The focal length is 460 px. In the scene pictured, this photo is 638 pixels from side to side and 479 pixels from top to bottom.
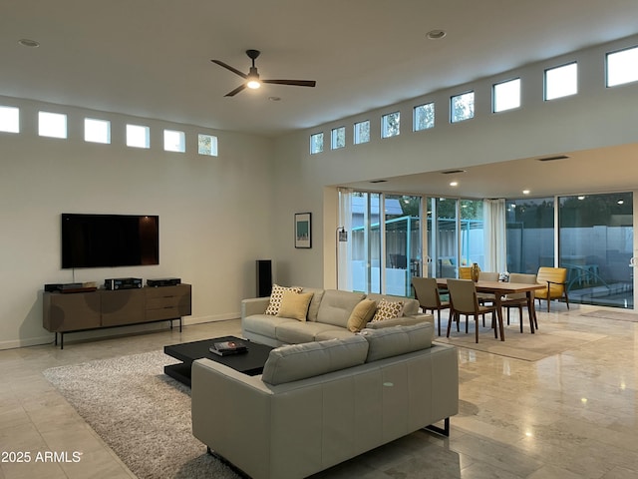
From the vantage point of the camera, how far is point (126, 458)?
3156 millimetres

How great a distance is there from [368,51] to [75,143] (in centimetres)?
478

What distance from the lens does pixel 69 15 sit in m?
4.02

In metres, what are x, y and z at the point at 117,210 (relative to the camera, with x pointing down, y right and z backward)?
(-0.47, -3.25, -7.35)

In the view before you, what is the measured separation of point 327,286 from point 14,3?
5859 mm

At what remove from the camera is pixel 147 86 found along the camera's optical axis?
595 cm

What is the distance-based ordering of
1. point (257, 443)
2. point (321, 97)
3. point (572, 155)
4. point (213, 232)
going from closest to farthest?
point (257, 443)
point (572, 155)
point (321, 97)
point (213, 232)

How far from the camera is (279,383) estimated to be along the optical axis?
2.63 metres

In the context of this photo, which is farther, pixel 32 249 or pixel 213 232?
pixel 213 232

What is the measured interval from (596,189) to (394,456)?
8243mm

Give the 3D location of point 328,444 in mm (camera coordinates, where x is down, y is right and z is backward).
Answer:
(1202, 56, -2678)

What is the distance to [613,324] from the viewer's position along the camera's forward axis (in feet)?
25.5

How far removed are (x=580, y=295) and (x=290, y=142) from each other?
7083mm

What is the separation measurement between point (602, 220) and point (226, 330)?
7.92 m

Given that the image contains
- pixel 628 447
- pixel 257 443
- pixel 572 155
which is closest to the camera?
pixel 257 443

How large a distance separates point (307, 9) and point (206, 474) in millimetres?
3689

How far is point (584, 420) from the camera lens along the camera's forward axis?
376cm

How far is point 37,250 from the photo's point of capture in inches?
262

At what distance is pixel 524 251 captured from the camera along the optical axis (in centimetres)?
1098

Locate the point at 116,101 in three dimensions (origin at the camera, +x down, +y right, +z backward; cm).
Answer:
(-200, -294, -662)

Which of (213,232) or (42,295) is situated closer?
(42,295)

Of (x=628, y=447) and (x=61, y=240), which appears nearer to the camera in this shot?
(x=628, y=447)

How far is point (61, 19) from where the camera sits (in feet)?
13.4
